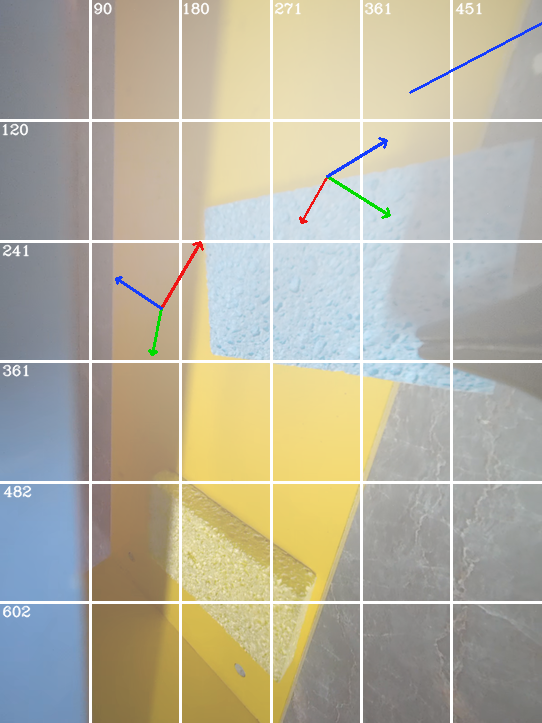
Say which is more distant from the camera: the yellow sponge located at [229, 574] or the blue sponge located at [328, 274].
the yellow sponge
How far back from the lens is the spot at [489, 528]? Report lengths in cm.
~13.4 centimeters
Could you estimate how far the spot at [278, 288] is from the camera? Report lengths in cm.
~13.4 centimeters
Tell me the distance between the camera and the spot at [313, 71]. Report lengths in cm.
~12.0 centimeters
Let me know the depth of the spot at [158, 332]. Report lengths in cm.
~20.7 centimeters
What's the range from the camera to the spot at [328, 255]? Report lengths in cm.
~11.9 centimeters
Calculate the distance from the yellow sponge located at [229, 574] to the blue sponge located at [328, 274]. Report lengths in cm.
~18.8 centimeters
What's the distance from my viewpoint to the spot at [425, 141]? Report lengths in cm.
~10.6 centimeters
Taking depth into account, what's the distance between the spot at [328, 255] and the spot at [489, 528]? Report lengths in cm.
~13.2 centimeters
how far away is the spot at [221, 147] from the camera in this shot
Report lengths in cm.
~15.0 centimeters
